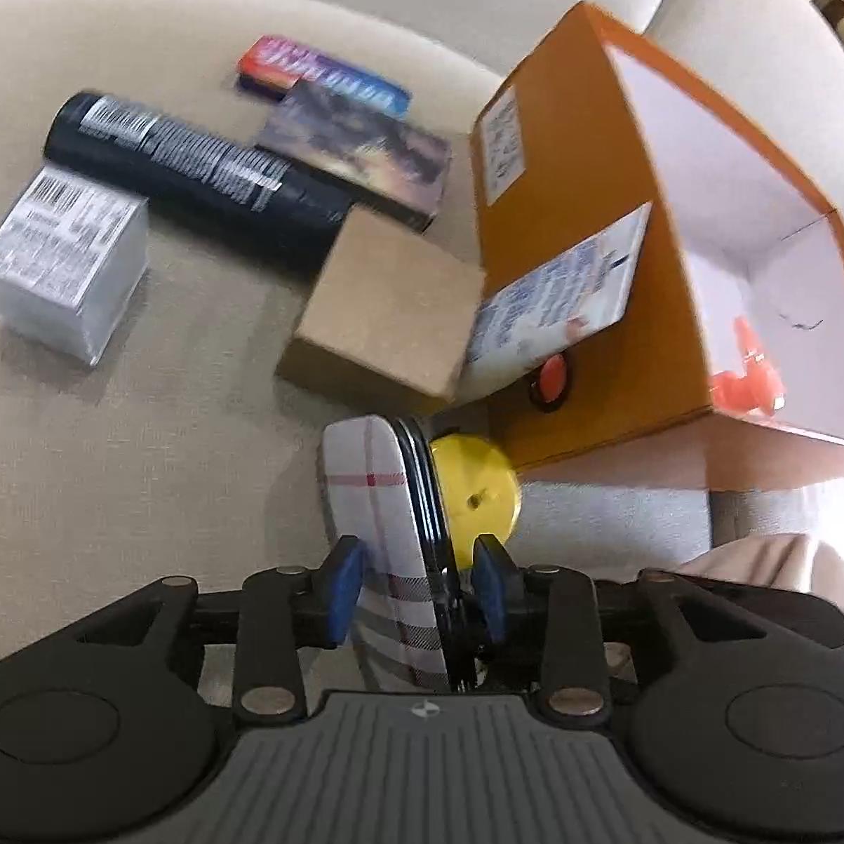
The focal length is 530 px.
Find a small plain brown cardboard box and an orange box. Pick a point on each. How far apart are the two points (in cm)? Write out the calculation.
Small plain brown cardboard box: pixel (380, 339), depth: about 17.7 cm
Orange box: pixel (598, 128), depth: about 17.1 cm
Difference across the image: about 11.9 cm
Depth difference = 17.7 - 17.1 = 0.6 cm
Distance = sqrt(difference across the image^2 + depth difference^2) = sqrt(11.9^2 + 0.6^2) = 11.9 cm
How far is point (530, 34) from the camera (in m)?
0.339
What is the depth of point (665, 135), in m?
0.250
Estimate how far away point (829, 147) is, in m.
0.442
